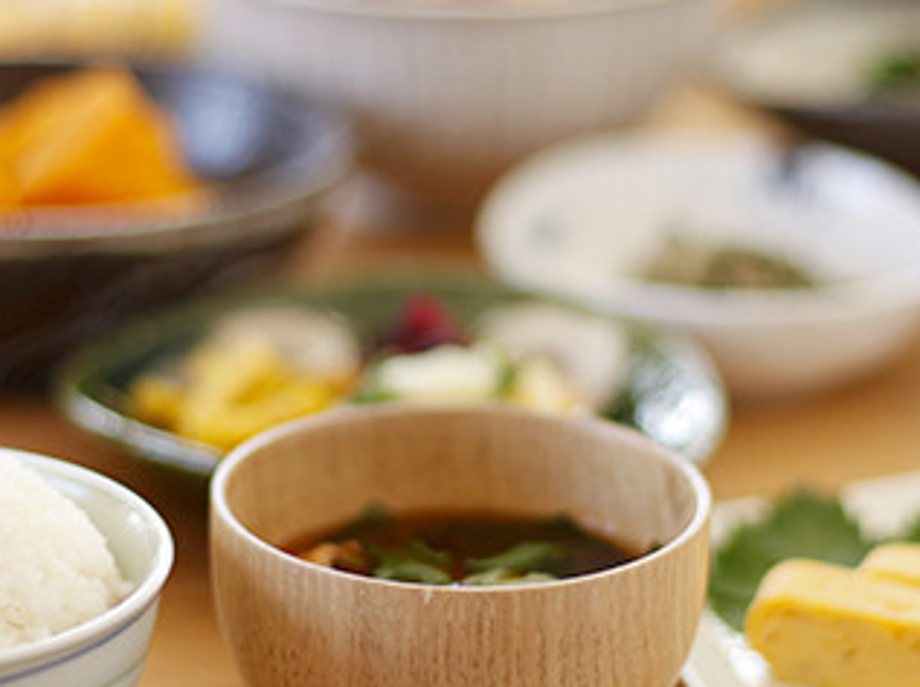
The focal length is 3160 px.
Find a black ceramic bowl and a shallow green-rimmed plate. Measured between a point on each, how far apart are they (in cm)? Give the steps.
Black ceramic bowl: pixel (30, 253), depth ≈ 84.9 cm
Shallow green-rimmed plate: pixel (370, 305), depth ≈ 90.8 cm
Offset in the image plane ≈ 9.1 cm
Depth offset = 90.8 - 84.9 = 5.9 cm
Total distance = sqrt(offset in the image plane^2 + depth offset^2) = sqrt(9.1^2 + 5.9^2) = 10.8 cm
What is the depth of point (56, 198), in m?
0.908
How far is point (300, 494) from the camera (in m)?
0.714
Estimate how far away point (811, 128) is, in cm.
105.4
